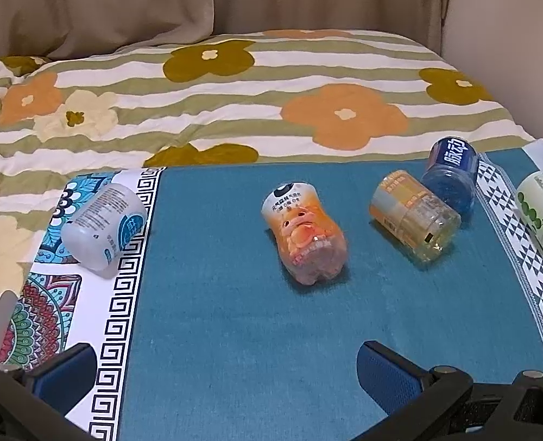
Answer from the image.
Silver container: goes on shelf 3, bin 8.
Operator: is the flowered quilt located at <207, 95> more distant from the lens than the blue cup located at <452, 174>
Reply YES or NO.
Robot: YES
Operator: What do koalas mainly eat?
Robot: Koalas mainly eat eucalyptus leaves.
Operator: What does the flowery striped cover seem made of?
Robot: It seems to be made of fabric.
Operator: 0.2 m — is the spot located at <105, 226> closer than that to the camera? Reply YES or NO.
Robot: NO
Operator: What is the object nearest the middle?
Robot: It is an orange, rounded container lying on its side.
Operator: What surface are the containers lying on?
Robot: They are lying on a flat blue-teal surface with patterned borders.
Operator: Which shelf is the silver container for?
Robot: The silver container goes on shelf 3.
